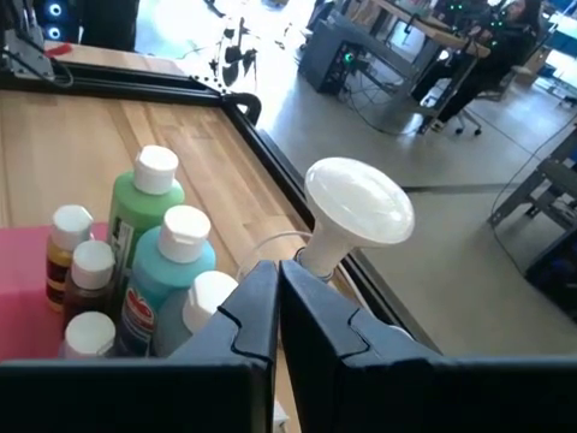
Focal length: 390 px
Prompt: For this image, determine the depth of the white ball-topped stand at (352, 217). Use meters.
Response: Approximately 0.295 meters

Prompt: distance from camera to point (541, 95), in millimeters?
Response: Approximately 5200 millimeters

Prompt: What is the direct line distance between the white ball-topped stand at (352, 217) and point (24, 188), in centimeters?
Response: Approximately 34.5 centimeters

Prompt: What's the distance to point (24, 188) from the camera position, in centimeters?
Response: Approximately 39.1 centimeters

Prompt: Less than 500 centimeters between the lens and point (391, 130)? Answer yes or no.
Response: Yes

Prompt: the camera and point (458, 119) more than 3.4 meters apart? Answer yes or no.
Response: Yes

